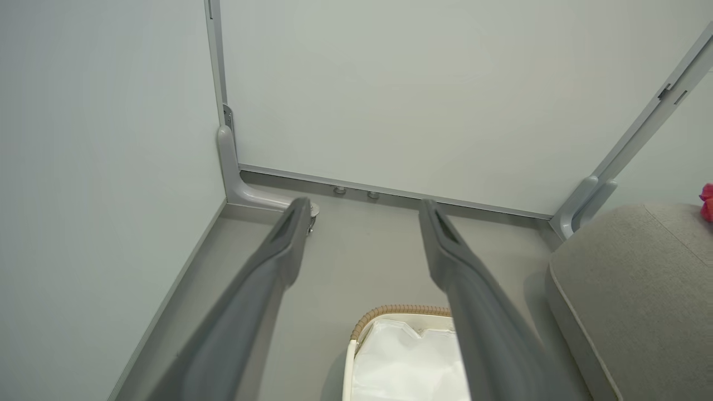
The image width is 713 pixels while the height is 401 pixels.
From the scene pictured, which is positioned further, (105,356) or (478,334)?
(105,356)

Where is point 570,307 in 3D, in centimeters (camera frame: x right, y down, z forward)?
(41.8, 22.9, 51.7)

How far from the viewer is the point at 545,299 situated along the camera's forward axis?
0.654 metres

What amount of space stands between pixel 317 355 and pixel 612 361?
49.5cm

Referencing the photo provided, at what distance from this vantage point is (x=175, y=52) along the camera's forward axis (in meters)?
0.342

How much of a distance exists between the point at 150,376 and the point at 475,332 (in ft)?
1.812

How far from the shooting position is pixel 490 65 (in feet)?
1.817

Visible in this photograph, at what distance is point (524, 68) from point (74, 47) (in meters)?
0.695

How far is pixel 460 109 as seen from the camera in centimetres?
61.5

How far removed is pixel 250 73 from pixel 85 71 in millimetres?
373

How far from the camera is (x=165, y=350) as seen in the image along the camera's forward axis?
1.425 feet

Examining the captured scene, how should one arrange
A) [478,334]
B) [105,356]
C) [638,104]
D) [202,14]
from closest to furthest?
1. [478,334]
2. [105,356]
3. [202,14]
4. [638,104]

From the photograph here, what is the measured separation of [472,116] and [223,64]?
0.558 meters

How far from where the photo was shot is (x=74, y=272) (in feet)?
0.802

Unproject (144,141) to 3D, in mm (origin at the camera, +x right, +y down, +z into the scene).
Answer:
(-256, -61, 315)

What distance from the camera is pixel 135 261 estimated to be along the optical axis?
334 millimetres

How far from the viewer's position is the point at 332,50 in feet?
1.765

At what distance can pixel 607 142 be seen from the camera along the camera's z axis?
66.2cm

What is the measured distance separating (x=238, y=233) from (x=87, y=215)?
40.0 cm

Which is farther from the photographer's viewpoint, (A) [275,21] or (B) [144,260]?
(A) [275,21]

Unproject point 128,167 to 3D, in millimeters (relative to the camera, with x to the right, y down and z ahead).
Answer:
(-262, -28, 299)

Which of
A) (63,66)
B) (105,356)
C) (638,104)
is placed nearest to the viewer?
(63,66)

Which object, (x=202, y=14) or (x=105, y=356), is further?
(x=202, y=14)
